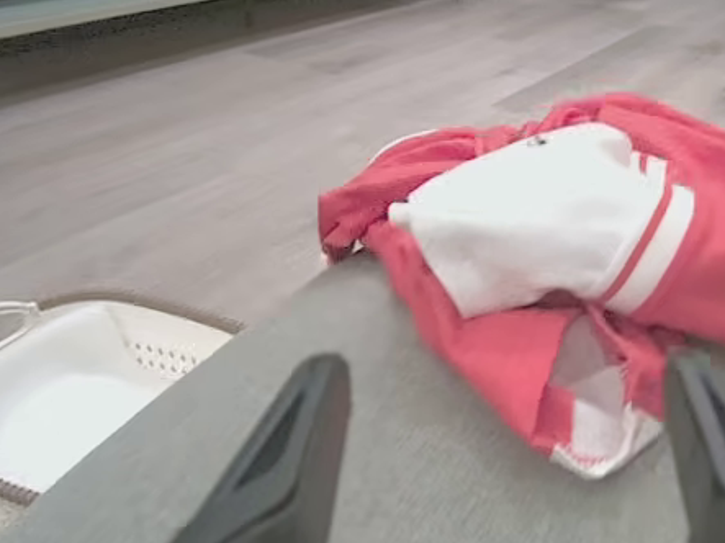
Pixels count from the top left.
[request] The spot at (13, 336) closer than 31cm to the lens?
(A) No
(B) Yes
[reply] A
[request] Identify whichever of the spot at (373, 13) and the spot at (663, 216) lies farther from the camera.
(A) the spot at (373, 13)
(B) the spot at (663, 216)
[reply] A
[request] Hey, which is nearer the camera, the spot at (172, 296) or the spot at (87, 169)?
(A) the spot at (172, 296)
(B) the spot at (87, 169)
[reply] A
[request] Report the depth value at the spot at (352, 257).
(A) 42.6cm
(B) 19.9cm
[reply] A
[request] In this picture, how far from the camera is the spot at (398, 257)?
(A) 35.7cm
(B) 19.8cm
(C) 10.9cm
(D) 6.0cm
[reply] A
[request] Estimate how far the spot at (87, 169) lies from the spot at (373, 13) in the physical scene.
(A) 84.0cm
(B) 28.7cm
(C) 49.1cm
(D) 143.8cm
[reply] D
